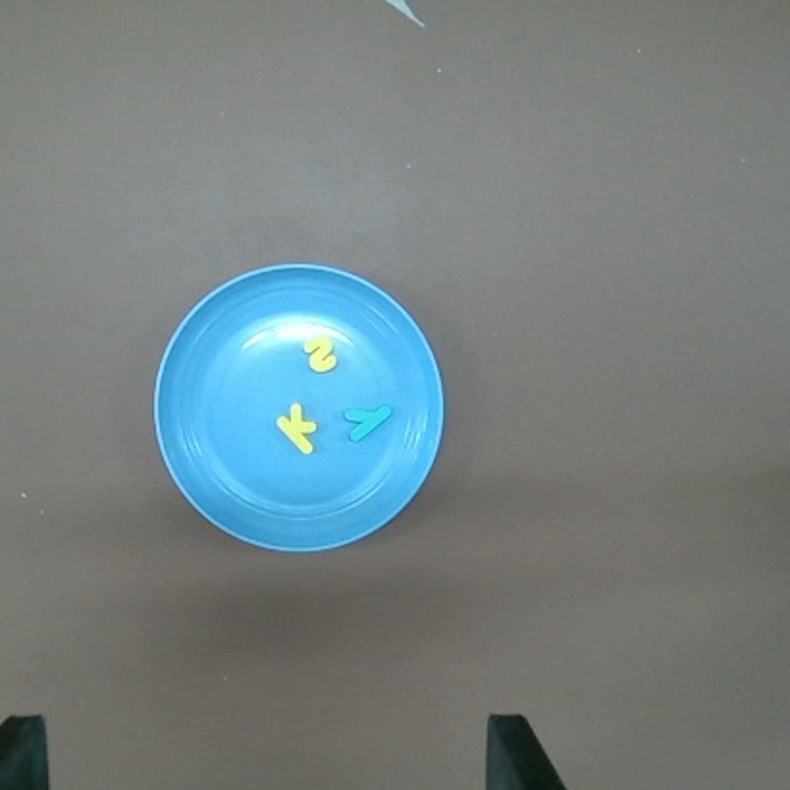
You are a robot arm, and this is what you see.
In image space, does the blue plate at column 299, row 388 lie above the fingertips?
Yes.
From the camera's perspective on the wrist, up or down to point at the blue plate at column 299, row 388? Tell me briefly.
Direction: up.
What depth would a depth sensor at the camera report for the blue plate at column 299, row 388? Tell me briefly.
52.6 centimeters, roughly.
